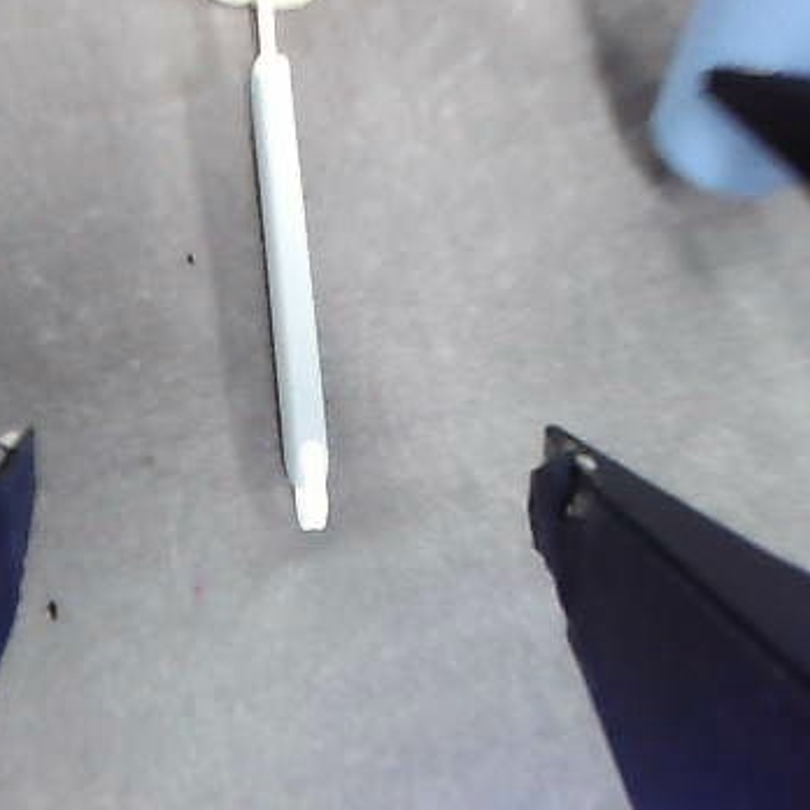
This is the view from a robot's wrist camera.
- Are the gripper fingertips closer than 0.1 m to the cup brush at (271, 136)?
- no
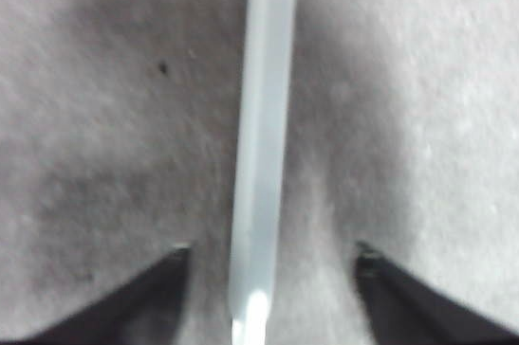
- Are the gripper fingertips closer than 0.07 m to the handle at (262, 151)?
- yes
